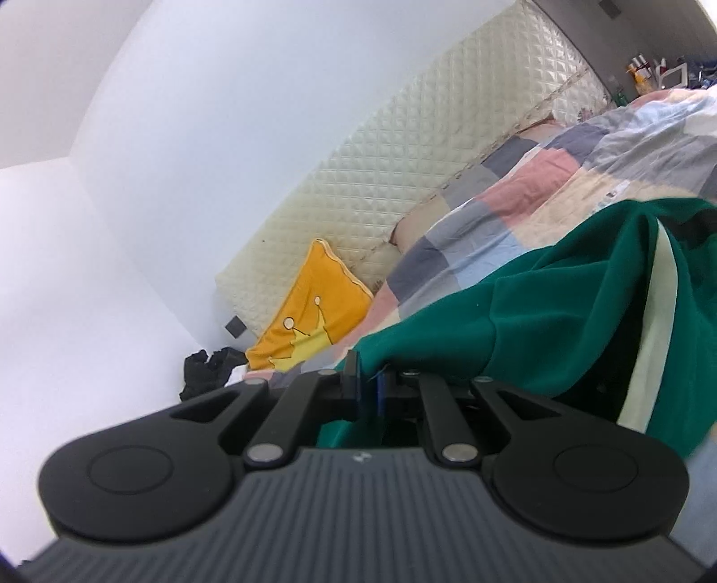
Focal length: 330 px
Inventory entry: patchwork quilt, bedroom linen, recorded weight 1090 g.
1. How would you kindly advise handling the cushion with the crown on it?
Grasp it gently by an edge or corner and lift it without pulling hard on the fabric.
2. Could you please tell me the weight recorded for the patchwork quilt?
1090 g
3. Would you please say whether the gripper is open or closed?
Closed, pinching fabric
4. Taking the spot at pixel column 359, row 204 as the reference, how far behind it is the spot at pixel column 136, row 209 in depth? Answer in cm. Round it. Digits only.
30
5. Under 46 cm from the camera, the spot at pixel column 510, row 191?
no
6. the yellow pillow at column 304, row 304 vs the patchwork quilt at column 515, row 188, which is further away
yellow pillow
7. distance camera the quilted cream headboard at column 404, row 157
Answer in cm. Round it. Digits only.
109
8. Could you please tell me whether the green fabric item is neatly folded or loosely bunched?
Loosely bunched
